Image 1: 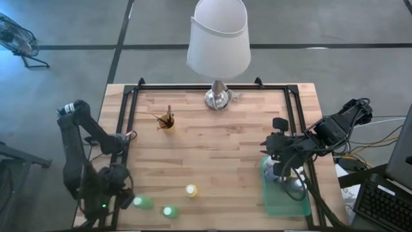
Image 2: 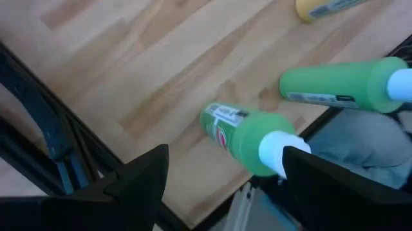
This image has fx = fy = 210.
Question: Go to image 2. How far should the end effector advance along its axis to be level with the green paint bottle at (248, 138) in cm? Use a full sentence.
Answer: Along where the gripper points, the separation between its tips and the green paint bottle at (248, 138) is 4.1 centimeters.

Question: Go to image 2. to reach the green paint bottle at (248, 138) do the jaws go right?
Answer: Yes

